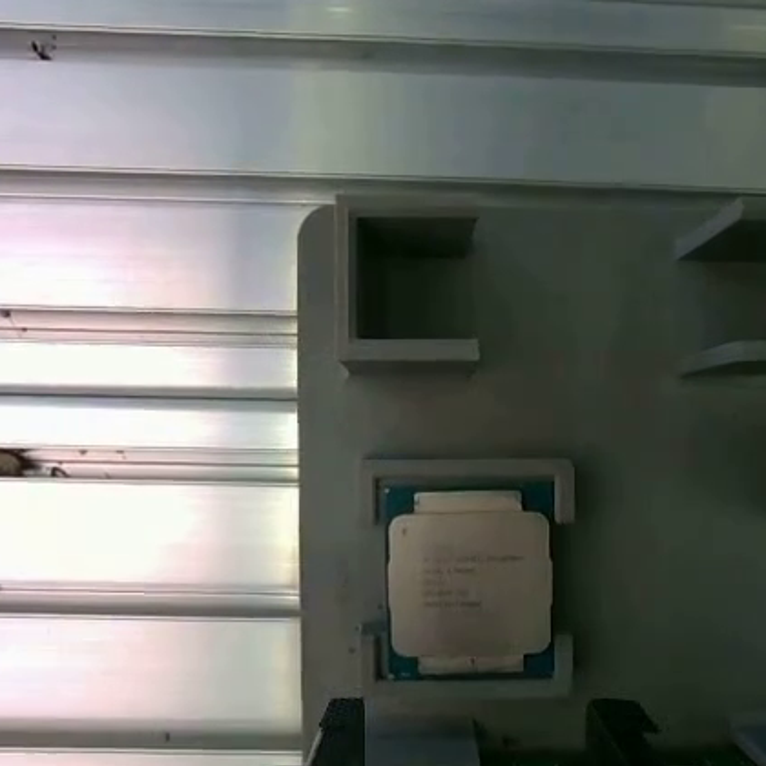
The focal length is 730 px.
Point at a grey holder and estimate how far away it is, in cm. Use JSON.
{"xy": [402, 314], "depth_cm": 20.2}
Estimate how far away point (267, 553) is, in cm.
21.0
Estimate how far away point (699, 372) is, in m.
0.198
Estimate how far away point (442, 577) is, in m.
0.191
